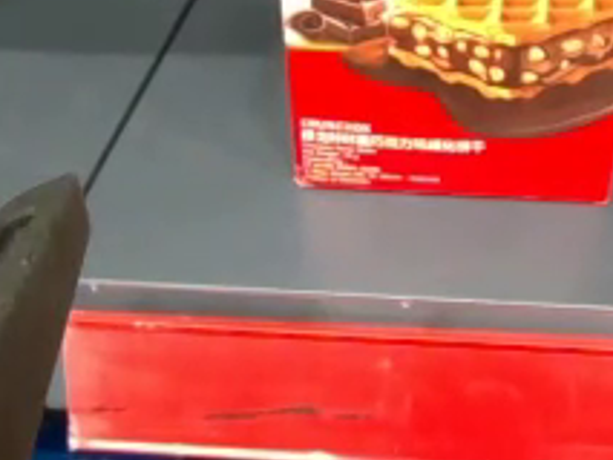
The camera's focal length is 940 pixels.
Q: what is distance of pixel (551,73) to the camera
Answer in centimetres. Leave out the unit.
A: 28.7
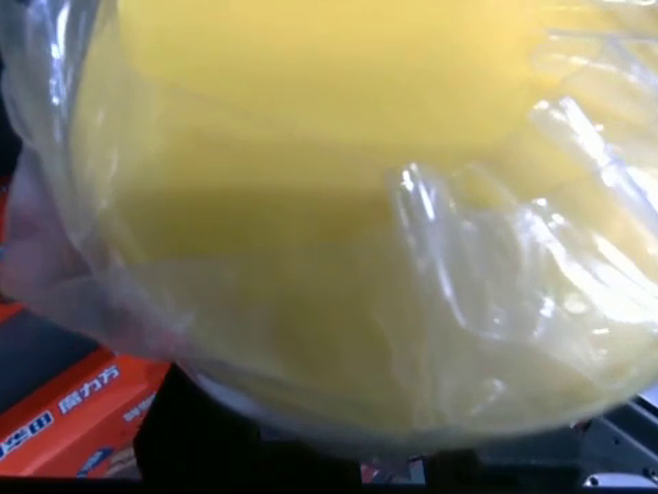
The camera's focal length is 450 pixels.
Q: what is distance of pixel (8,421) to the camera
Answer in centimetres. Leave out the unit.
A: 21.5
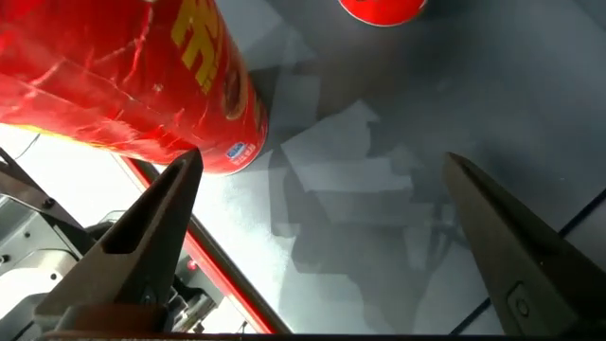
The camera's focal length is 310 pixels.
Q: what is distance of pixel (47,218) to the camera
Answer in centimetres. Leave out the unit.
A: 35.4
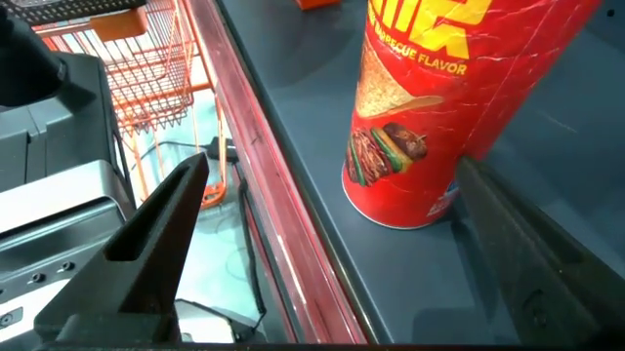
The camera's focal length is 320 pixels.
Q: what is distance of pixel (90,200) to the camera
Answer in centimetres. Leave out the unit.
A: 32.8
